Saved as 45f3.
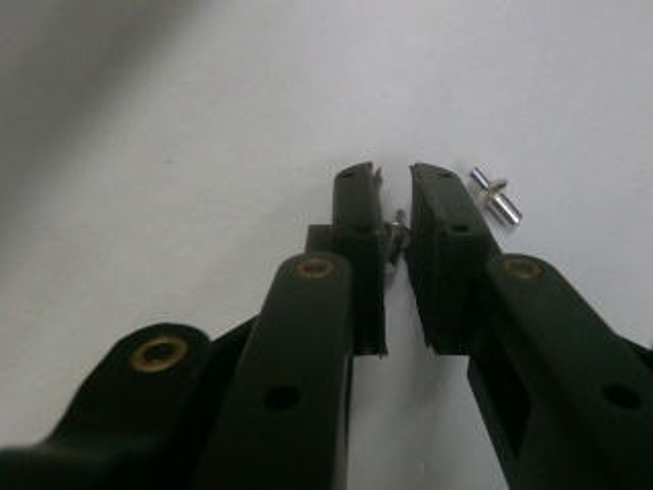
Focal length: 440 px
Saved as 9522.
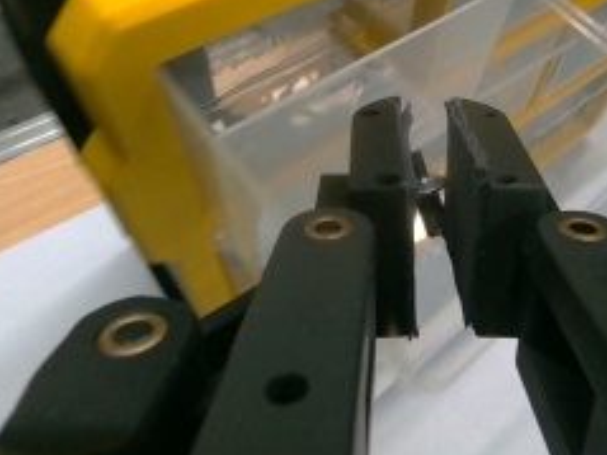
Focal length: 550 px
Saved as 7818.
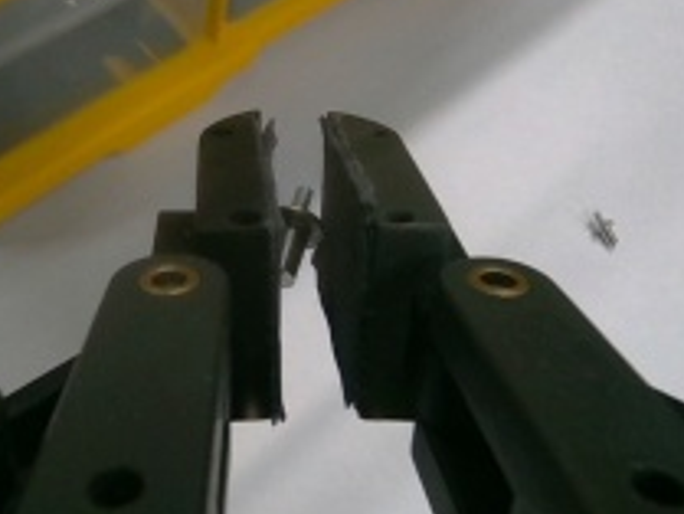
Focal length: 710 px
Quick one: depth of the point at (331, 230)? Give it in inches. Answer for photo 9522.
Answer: That's 3.3 inches.
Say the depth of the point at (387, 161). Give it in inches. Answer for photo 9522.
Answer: Depth: 3.7 inches.
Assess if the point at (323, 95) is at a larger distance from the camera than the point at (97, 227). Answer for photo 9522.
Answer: no
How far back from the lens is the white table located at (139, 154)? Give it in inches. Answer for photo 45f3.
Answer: 4.7 inches from the camera.
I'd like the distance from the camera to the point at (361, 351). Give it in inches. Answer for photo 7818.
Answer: Maybe 3.7 inches.
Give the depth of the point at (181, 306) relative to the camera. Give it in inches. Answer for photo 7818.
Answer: 2.9 inches.
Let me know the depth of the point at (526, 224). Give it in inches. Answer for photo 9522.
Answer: Roughly 3.3 inches.
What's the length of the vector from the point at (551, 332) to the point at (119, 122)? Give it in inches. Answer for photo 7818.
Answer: roughly 9.7 inches
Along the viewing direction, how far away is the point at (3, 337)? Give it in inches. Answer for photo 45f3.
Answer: Approximately 4.4 inches.
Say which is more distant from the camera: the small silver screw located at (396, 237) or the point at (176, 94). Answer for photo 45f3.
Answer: The more distant is the point at (176, 94).
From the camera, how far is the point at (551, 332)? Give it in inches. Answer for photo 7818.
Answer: It's roughly 3.0 inches from the lens.
